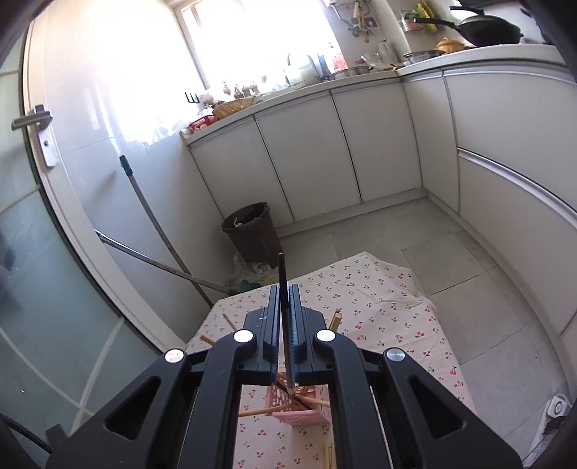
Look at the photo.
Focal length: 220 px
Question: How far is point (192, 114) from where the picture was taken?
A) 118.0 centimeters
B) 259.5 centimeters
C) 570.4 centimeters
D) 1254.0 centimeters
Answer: A) 118.0 centimeters

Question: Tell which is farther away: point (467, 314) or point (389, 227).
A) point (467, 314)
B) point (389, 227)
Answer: B) point (389, 227)

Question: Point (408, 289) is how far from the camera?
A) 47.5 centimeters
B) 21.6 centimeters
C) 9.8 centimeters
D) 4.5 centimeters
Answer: A) 47.5 centimeters

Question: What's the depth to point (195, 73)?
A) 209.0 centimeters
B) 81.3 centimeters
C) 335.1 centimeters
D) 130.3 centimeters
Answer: D) 130.3 centimeters

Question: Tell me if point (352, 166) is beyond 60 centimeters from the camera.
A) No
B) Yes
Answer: B) Yes

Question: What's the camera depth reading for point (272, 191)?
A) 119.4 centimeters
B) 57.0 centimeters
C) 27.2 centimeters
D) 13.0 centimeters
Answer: A) 119.4 centimeters

